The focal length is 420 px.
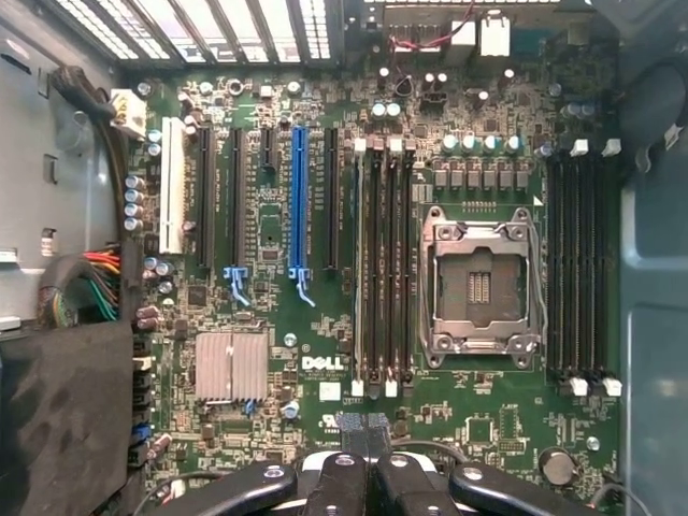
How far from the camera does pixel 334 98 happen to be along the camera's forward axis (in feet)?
0.925

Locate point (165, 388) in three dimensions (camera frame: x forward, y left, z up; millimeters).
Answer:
(279, 118, -83)

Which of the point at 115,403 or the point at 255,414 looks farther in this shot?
the point at 255,414

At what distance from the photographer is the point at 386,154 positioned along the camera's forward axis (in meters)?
0.276

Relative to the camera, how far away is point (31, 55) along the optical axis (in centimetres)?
20.9

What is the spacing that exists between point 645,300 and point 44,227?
13.49 inches

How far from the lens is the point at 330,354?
0.911ft

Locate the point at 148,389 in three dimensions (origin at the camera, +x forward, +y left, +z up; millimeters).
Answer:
(278, 129, -84)

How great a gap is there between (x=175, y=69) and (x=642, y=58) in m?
0.295

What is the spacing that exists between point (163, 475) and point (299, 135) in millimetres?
241

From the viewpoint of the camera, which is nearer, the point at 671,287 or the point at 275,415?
the point at 671,287

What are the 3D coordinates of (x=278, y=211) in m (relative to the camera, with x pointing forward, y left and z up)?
(0.281, 0.043, 0.034)

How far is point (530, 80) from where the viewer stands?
279mm

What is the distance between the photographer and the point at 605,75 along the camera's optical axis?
0.279 metres

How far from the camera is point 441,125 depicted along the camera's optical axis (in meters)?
0.280

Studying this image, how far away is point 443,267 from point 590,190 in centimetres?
10.8

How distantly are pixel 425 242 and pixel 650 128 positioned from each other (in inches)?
5.82

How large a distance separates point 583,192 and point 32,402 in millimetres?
319

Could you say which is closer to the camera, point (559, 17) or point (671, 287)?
point (671, 287)

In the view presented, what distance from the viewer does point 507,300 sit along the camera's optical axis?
0.274 m

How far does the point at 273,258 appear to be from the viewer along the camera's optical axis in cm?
27.9

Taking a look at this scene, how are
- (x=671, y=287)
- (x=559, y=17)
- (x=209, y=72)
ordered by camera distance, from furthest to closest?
(x=209, y=72) → (x=559, y=17) → (x=671, y=287)

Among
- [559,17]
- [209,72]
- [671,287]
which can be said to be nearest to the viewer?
[671,287]
